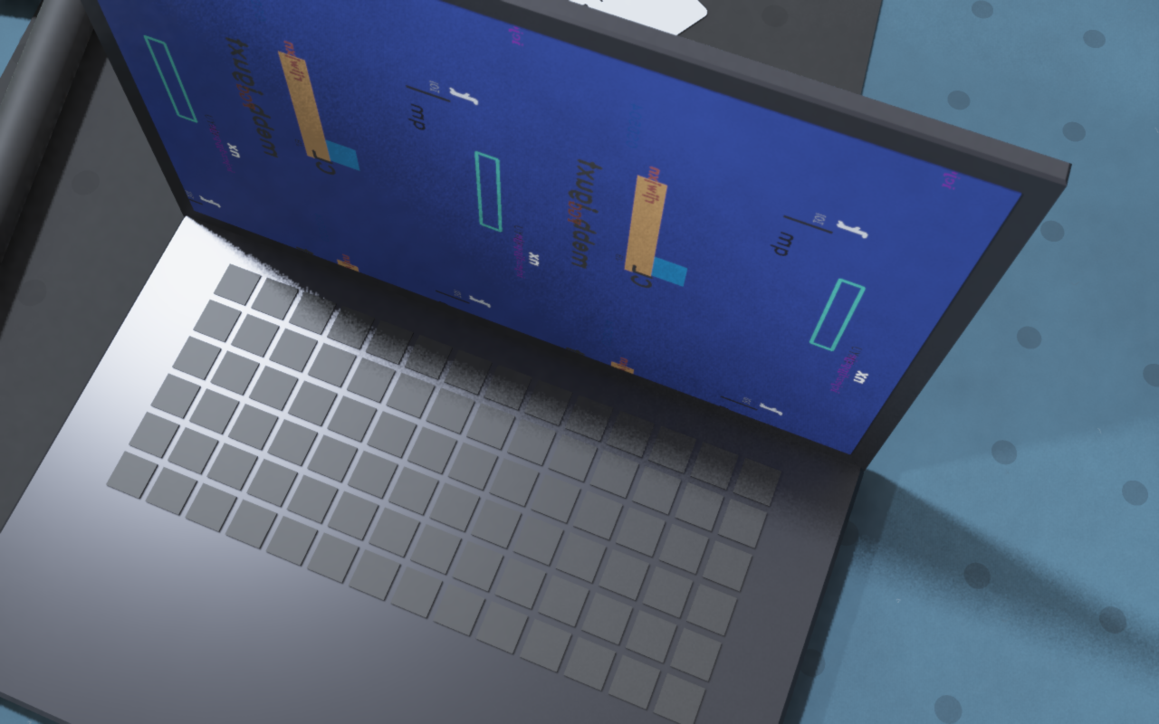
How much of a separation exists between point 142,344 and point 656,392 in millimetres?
228

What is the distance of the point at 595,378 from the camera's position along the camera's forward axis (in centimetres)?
48.8

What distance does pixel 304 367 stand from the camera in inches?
19.33

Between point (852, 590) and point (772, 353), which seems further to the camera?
point (852, 590)

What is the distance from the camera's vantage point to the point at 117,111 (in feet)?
1.809

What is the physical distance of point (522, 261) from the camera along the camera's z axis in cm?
43.5

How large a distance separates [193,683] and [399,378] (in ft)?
0.488

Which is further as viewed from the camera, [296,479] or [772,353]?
[296,479]

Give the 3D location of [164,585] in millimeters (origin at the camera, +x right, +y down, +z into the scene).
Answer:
(-170, 92, 459)

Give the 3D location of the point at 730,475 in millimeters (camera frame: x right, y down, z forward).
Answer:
(64, 48, 471)

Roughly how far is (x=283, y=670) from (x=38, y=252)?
23.5 centimetres

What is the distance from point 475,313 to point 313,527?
114mm

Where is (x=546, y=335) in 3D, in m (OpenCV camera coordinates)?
(-0.014, -0.011, 0.480)

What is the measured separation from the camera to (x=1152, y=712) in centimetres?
45.0

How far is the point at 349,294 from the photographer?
1.650ft

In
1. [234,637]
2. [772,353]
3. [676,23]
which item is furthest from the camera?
[676,23]

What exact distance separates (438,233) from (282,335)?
0.330 feet

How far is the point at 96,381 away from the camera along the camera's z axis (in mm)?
490

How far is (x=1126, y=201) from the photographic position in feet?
1.739

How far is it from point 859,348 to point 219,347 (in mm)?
277

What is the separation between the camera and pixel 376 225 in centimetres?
45.6

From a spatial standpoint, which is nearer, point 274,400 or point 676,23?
point 274,400

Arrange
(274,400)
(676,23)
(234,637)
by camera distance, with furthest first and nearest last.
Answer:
(676,23) → (274,400) → (234,637)
